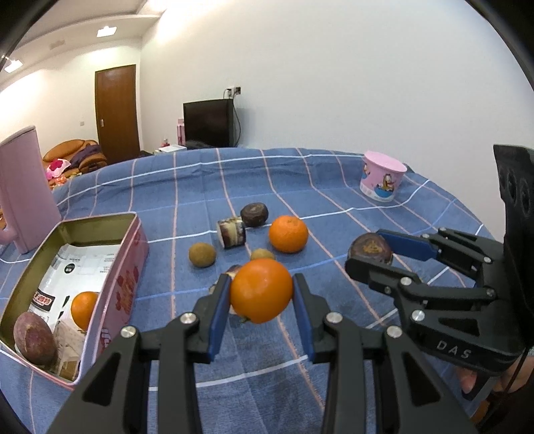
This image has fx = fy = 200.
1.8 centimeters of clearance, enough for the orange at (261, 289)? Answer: Nope
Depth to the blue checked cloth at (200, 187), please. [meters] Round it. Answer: Around 0.35 meters
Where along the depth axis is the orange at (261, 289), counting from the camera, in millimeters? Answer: Around 102 millimeters
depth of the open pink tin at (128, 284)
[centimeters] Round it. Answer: Around 16 centimeters
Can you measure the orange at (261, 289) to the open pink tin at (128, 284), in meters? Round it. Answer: Around 0.14 meters
